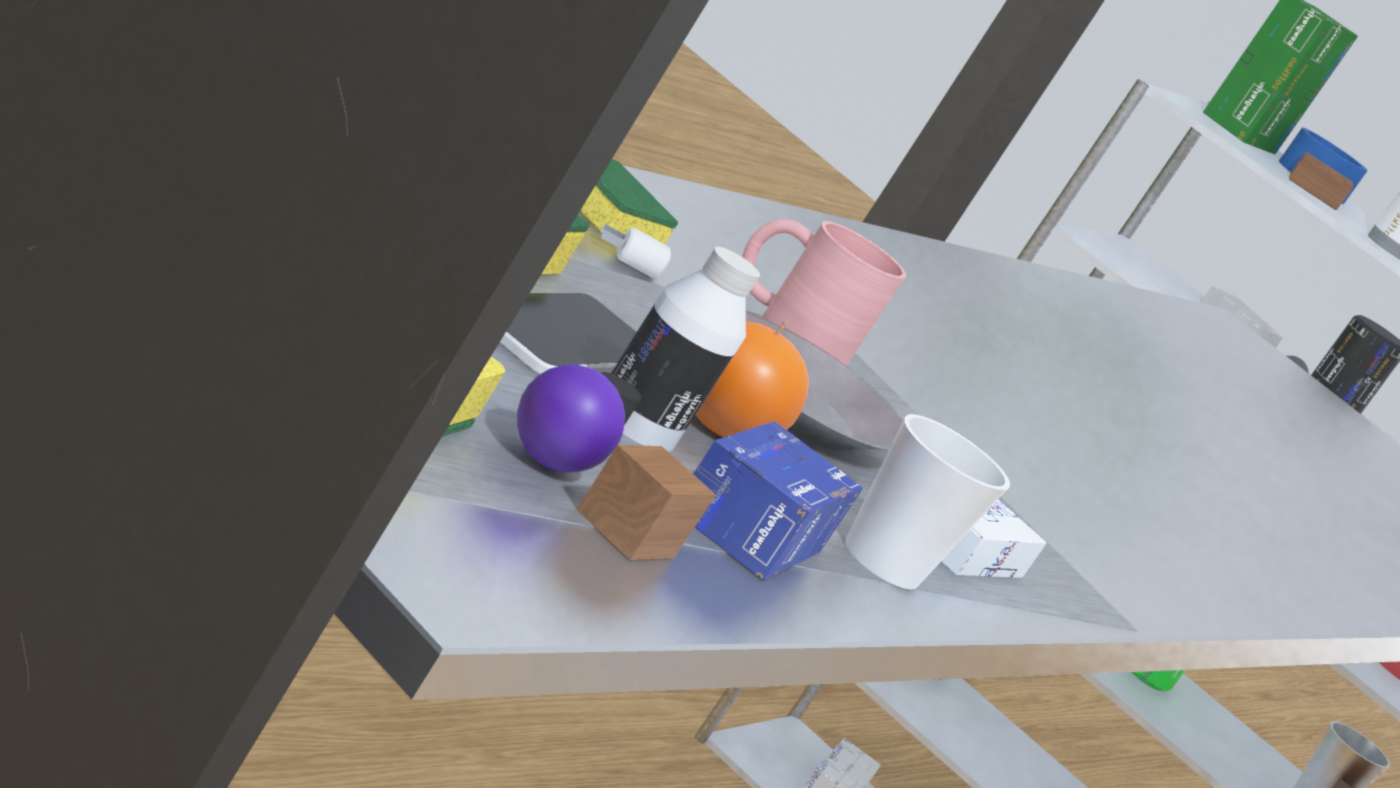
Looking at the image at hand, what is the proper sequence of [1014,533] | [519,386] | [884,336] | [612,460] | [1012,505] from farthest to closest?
[884,336], [1012,505], [1014,533], [519,386], [612,460]

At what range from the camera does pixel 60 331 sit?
1.111m

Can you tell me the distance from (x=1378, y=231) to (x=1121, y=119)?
0.325 metres

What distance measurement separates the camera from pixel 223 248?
1.059 meters

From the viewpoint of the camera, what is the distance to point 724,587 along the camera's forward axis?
137.6 cm

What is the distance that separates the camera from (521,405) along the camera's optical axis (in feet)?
4.481

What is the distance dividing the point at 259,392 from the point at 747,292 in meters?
0.487

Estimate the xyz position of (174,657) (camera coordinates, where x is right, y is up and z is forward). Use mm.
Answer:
(-212, -106, 1059)

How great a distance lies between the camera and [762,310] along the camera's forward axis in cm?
187.8

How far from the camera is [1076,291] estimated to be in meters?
2.563

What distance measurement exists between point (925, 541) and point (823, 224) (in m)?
0.354

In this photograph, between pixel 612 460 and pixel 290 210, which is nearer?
pixel 290 210

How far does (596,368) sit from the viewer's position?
1543 millimetres

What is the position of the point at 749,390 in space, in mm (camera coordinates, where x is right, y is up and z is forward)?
(29, 2, 1544)

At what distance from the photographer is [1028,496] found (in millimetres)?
1845

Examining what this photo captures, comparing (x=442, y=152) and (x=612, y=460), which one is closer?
(x=442, y=152)

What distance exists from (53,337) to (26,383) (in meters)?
0.025

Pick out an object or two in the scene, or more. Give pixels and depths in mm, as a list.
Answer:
- mug (828, 285): 1777 mm
- ball (570, 418): 1349 mm
